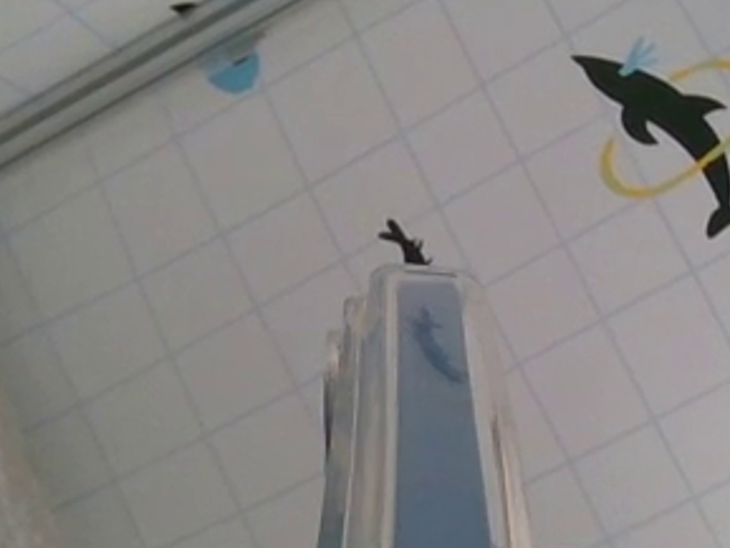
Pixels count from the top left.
Between the surface at (357, 513) and the surface at (703, 324), the lens is nearest to the surface at (357, 513).
The surface at (281, 296) lies at roughly 32.0 in from the camera.
The depth of the surface at (539, 438) minus the depth of the surface at (400, 529) comes out to 27.3 in.
